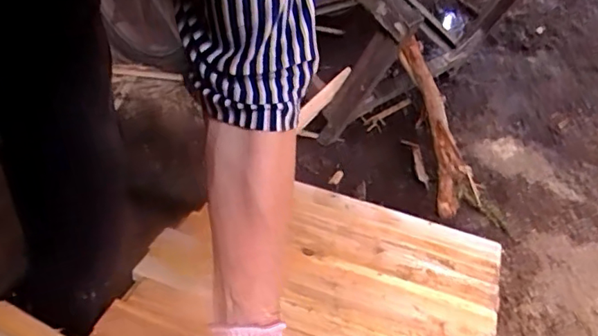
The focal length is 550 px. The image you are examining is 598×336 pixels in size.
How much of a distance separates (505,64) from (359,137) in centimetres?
82.9

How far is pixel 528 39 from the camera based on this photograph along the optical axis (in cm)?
228.5

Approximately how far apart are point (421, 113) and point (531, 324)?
29.06 inches

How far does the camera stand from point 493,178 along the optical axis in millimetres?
1418

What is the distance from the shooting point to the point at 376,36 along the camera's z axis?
1.21 m

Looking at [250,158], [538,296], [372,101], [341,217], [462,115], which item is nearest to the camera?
[250,158]

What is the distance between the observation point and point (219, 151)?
16.13 inches

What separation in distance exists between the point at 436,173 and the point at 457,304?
1.951 ft

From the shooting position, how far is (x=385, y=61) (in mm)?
1238

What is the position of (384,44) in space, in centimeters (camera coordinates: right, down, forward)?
(18.8, -27.2, 121.5)

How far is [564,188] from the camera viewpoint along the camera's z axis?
139.3 centimetres

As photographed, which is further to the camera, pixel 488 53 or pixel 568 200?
pixel 488 53

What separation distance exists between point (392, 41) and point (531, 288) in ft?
1.91

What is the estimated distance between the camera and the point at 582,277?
109.6cm

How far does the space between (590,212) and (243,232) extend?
3.746ft

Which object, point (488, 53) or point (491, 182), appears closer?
point (491, 182)

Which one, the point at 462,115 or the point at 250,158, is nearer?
the point at 250,158

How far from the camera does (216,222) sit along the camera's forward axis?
1.383 ft

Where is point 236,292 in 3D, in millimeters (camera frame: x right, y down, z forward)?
(-47, 93, 415)

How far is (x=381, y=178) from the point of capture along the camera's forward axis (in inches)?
54.31

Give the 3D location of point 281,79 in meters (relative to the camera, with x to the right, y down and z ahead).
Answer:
(-0.012, -0.062, 0.383)

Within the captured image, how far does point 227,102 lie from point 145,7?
1.37 m

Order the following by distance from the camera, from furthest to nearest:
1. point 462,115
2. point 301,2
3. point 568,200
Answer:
point 462,115
point 568,200
point 301,2
